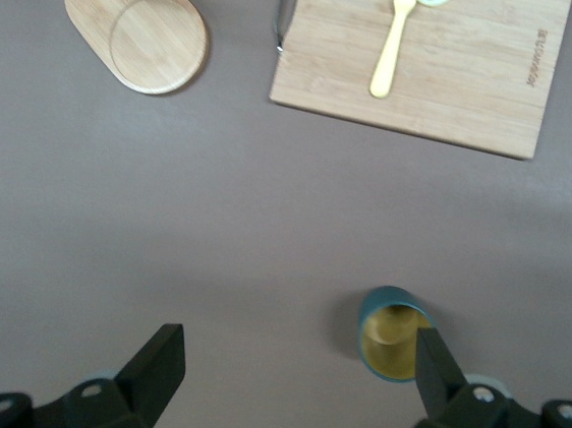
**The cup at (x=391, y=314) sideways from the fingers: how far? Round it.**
right: 9 cm

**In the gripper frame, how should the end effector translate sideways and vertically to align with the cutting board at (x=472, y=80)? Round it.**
right: 19 cm, up: 18 cm

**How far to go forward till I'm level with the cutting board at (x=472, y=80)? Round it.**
around 33 cm

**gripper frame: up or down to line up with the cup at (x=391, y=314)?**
down

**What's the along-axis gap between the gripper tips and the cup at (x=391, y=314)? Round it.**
around 31 cm

